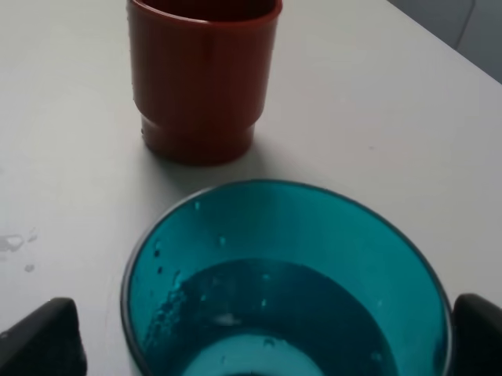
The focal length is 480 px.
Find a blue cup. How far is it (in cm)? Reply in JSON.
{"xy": [262, 277], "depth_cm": 14.9}
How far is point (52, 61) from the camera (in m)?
0.357
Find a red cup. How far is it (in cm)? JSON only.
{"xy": [201, 52], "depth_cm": 23.0}
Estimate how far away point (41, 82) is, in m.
0.334
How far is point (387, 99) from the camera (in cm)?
38.0
